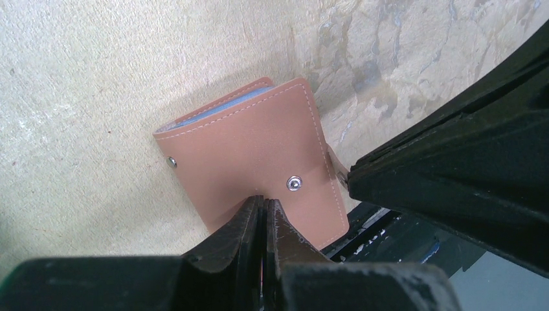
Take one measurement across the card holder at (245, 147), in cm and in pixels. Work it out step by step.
Actual span ≈ 7.8 cm
Edges: (196, 209), (327, 145)
Span in the image = √((327 - 196)² + (209 - 145)²) = 146 px
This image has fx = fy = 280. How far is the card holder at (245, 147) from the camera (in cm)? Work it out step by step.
Depth = focal length · actual span / span in the image = 280 · 7.8 / 146 = 15.0 cm
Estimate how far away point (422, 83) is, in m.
0.21
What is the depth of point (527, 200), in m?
0.09
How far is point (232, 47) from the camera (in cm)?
15.0
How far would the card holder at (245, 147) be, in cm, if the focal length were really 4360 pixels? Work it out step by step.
Depth = focal length · actual span / span in the image = 4360 · 7.8 / 146 = 232.9 cm
